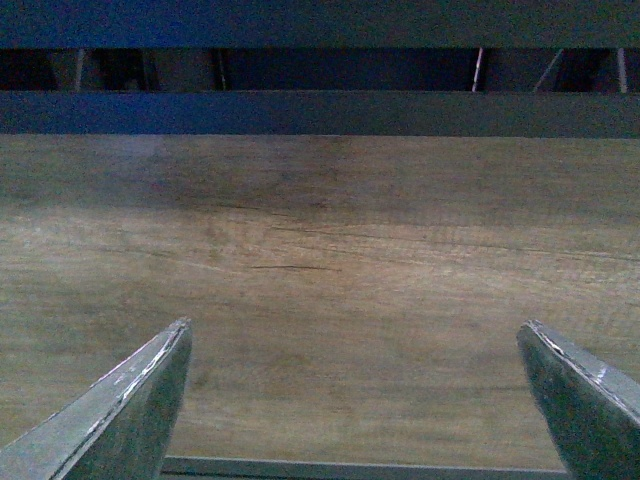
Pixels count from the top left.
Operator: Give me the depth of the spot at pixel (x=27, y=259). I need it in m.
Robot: The depth is 0.325 m.
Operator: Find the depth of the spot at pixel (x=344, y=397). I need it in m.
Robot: Its depth is about 0.383 m.
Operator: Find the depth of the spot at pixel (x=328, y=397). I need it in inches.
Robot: Maybe 15.1 in.
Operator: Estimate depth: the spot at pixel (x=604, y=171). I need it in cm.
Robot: 27.0 cm or so.
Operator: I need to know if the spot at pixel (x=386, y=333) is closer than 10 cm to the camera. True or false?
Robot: false
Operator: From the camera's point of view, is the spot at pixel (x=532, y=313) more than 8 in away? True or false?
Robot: true
